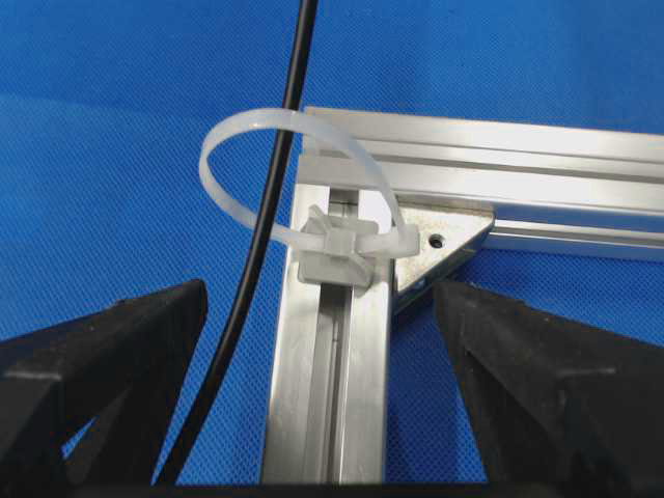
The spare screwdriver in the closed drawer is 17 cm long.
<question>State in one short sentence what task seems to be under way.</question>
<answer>A cable is being secured to a metal frame with a zip tie.</answer>
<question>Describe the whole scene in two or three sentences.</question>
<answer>Two silver aluminium profiles meet at a corner on a blue textured surface, with a triangular bracket in the angle between them. A translucent white zip tie, held by a small mount on one profile, loops around a black cable. Dark gripper fingers reach in from the left and right edges.</answer>
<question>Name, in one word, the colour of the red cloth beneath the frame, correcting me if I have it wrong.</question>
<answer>Blue</answer>
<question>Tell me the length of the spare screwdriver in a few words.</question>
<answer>17 cm long</answer>
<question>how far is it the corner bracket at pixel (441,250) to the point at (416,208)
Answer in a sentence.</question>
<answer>It comes to 0.015 meters.</answer>
